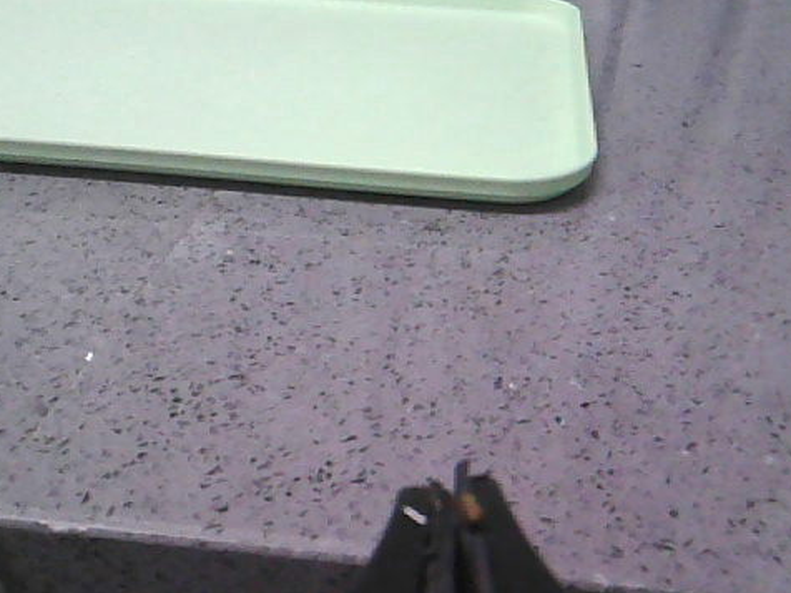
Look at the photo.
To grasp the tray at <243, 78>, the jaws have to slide left.
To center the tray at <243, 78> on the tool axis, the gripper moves 9.8 centimeters to the left and 4.2 centimeters up.
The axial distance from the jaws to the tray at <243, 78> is 31.5 centimeters.
